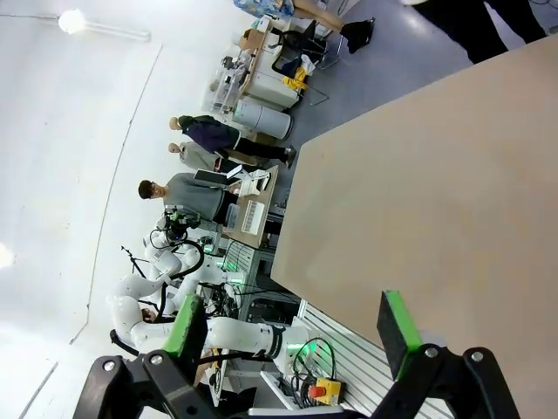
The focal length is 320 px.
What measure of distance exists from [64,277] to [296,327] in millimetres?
3615

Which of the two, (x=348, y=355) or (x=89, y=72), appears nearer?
(x=348, y=355)

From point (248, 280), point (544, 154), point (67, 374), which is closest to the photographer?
point (544, 154)

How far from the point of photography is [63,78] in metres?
3.263

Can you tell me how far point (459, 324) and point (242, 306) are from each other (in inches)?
76.03

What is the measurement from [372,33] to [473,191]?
3.109 meters

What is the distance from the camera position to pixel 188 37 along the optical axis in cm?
391.9

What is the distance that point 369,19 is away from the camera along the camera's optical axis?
300.9 centimetres

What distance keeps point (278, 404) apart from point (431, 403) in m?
0.729

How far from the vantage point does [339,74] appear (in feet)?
11.347

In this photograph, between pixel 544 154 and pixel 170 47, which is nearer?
pixel 544 154

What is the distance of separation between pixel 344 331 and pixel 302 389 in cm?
29.8

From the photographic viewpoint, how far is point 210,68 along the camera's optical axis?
4.083 meters

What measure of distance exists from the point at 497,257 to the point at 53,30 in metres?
5.294

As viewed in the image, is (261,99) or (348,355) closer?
(348,355)

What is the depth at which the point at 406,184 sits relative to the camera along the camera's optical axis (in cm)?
66.0

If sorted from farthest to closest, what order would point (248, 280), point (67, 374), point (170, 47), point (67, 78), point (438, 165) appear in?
point (170, 47), point (67, 78), point (67, 374), point (248, 280), point (438, 165)

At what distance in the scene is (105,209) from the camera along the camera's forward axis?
356.5cm

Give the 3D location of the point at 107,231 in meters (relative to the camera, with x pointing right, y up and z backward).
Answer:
(-2.187, -0.205, -3.581)

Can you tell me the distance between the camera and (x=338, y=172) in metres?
0.982

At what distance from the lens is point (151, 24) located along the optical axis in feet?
12.060

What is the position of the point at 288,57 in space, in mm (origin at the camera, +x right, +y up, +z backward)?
(103, 2155, -3936)

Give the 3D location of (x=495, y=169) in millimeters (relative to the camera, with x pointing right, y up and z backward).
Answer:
(361, 77, -440)
